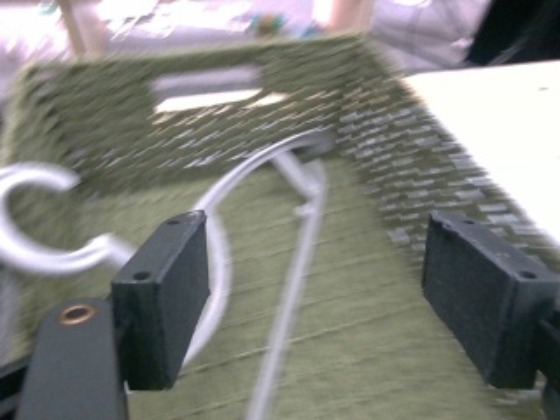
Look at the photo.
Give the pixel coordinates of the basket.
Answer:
(293, 237)
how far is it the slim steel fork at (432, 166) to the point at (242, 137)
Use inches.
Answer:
slim steel fork not found
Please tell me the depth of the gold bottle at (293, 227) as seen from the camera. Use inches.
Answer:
not in this picture
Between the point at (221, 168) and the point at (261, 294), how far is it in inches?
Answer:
5.5
